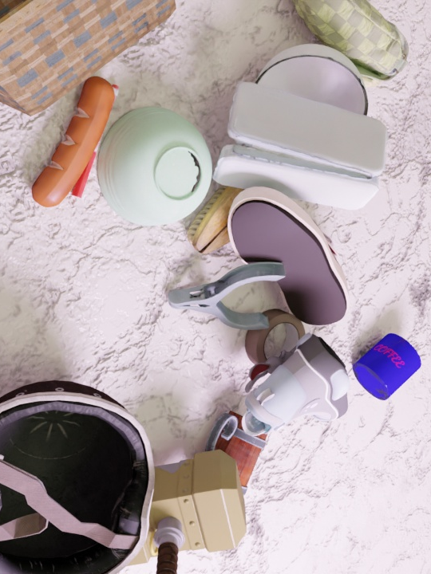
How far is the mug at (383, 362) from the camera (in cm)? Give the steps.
Edge pixels: (363, 388), (409, 343)
Real size ≈ 11.0 cm
Size in the image = sqrt((409 - 363)^2 + (388 - 343)^2) = 64 px
Focal length ≈ 730 px
Distance = focal length * real size / size in the image = 730 * 11.0 / 64 = 125.5 cm
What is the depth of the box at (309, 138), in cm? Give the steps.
Edge pixels: (226, 128), (383, 168)
Real size ≈ 20.8 cm
Size in the image = sqrt((383 - 226)^2 + (168 - 128)^2) = 162 px
Distance = focal length * real size / size in the image = 730 * 20.8 / 162 = 93.7 cm
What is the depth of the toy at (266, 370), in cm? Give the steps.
Edge pixels: (245, 387), (295, 347)
Real size ≈ 9.4 cm
Size in the image = sqrt((295 - 245)^2 + (387 - 347)^2) = 64 px
Distance = focal length * real size / size in the image = 730 * 9.4 / 64 = 107.2 cm
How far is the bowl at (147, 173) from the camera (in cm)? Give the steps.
Edge pixels: (154, 106), (154, 226)
Real size ≈ 14.8 cm
Size in the image = 226 - 106 = 120 px
Distance = focal length * real size / size in the image = 730 * 14.8 / 120 = 90.0 cm
